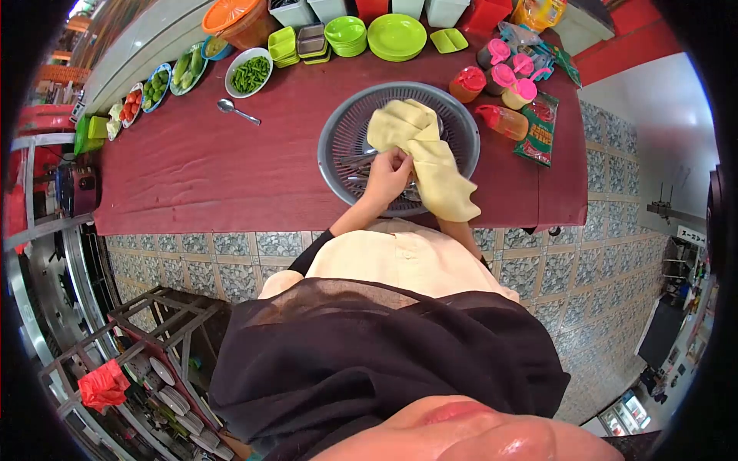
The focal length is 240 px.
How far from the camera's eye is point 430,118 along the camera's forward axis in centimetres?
33.4

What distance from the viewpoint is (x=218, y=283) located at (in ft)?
5.232

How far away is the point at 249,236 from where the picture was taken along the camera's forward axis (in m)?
1.473

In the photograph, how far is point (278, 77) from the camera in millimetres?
533

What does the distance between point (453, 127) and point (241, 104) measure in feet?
1.892

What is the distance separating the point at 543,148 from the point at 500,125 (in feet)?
0.525

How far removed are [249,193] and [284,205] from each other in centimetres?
10.8

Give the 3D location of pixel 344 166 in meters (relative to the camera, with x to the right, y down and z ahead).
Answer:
(-0.050, -0.134, 0.538)

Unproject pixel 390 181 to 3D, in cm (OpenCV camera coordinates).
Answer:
(3.7, -6.5, 35.4)

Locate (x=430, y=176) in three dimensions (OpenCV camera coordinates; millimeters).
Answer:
(101, -74, 354)

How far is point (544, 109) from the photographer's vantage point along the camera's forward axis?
459mm

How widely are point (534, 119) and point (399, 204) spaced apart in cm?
45.3

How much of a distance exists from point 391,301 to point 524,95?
0.571 metres

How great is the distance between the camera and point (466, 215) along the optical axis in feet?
1.211

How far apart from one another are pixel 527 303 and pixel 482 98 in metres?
1.574

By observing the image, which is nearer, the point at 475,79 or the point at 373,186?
the point at 373,186

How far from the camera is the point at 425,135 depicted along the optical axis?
0.347 meters

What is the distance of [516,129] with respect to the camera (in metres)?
0.468

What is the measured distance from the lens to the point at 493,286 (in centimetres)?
26.6

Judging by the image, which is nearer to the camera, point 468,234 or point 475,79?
point 468,234
